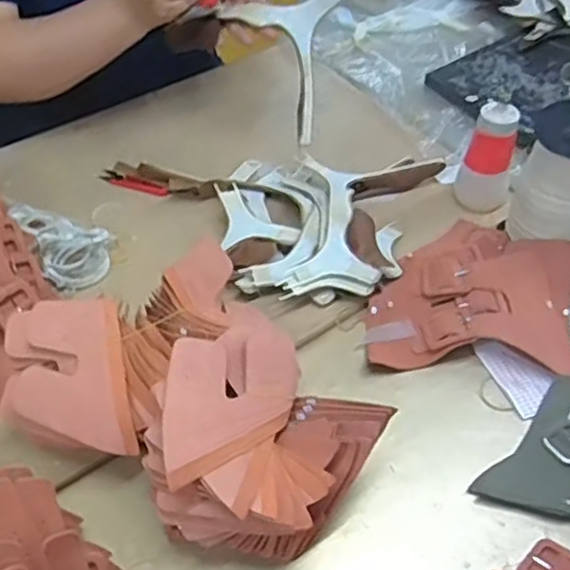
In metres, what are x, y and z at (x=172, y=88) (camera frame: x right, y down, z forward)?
(-0.172, -0.295, 1.101)

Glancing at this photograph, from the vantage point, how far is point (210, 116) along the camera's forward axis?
1054 mm

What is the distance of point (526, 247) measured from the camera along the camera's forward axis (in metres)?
0.796

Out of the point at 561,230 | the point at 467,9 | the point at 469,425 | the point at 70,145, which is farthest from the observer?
the point at 467,9

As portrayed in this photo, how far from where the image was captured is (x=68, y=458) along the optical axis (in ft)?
2.079

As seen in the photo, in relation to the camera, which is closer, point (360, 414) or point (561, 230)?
point (360, 414)

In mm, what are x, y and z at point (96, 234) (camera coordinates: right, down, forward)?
(-224, -57, 834)

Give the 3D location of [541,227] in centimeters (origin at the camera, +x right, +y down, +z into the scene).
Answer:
(28.8, -6.2, 78.9)

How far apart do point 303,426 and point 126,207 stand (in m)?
0.446

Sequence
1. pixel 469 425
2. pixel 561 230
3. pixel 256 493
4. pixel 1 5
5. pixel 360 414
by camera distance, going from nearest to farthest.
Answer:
pixel 256 493, pixel 360 414, pixel 469 425, pixel 561 230, pixel 1 5

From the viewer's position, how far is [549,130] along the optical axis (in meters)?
0.719

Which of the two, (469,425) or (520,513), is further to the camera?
(469,425)

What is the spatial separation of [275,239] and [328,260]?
2.88 inches

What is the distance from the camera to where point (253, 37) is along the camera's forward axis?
2.943 ft

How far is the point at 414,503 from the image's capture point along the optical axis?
0.620 m

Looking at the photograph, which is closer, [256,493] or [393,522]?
[256,493]

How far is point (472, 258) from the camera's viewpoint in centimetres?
78.5

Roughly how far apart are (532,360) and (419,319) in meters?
0.124

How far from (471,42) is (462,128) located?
0.824ft

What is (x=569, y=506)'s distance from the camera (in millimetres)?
598

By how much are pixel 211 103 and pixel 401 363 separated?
0.545m

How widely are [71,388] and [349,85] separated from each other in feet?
2.234

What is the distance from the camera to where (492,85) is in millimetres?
1044
